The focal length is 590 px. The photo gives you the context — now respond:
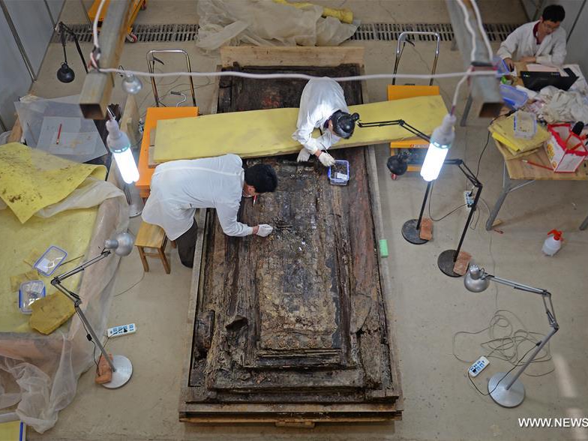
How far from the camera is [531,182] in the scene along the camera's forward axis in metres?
5.49

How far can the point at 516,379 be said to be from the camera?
416 centimetres

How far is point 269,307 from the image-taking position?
4.18 m

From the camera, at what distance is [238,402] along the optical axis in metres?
3.96

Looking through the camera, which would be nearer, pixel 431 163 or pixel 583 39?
pixel 431 163

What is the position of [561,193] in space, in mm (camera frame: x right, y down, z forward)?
(2468, -253, 5438)

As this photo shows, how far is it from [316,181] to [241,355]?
1.70 m

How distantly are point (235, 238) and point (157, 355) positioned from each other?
107 cm

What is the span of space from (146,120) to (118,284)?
5.19 ft

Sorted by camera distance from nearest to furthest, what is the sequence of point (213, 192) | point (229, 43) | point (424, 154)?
point (213, 192) → point (424, 154) → point (229, 43)

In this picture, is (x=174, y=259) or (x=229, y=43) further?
(x=229, y=43)

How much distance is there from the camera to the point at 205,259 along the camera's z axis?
463cm

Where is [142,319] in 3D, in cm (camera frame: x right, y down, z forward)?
(-120, 79, 471)

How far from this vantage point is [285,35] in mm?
6372

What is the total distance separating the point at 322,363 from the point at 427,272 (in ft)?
4.81

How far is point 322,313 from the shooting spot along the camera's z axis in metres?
4.14

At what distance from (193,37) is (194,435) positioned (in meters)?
4.49

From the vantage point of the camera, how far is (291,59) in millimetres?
5949

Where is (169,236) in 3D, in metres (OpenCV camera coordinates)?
(-0.97, 0.13, 4.61)

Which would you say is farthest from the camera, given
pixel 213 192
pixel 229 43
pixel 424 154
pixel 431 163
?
pixel 229 43

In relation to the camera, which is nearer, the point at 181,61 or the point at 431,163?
the point at 431,163

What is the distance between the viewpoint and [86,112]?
2.85 metres

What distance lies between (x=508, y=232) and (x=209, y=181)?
8.76 feet
